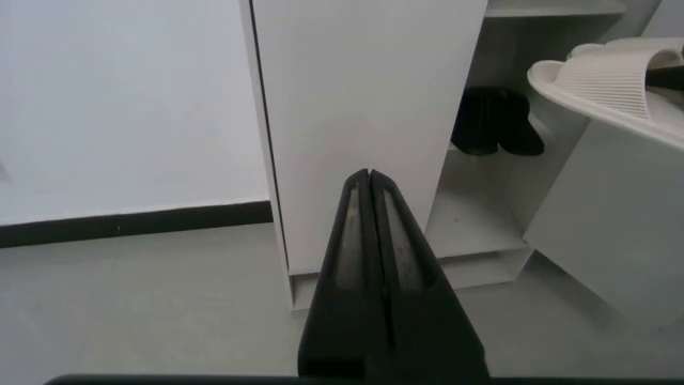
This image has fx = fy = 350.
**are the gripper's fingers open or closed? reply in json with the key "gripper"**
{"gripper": "closed"}

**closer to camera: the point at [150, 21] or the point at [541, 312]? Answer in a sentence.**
The closer one is the point at [150, 21].

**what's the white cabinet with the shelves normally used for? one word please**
storage

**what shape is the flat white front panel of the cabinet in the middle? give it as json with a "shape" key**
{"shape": "rectangle"}

